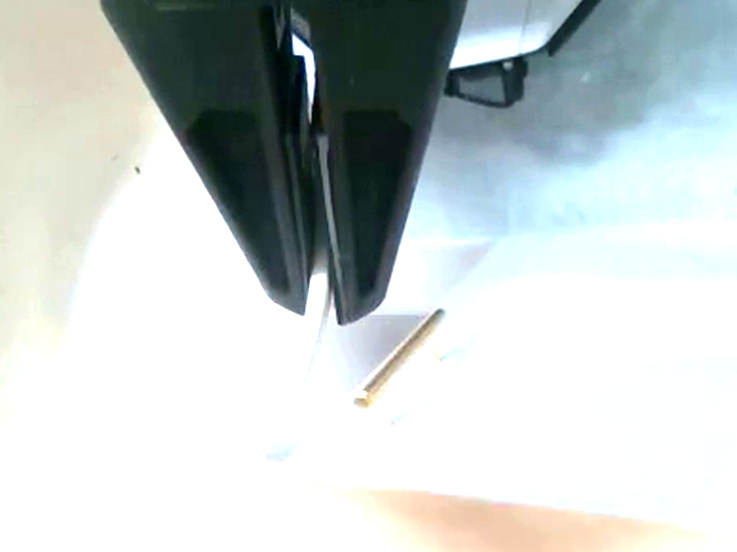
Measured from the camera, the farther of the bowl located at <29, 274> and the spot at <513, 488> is the spot at <513, 488>.
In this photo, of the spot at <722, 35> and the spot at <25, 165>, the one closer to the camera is the spot at <25, 165>.
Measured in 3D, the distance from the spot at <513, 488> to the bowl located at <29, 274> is 7.4 inches.
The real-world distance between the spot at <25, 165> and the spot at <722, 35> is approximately 34.6 inches.
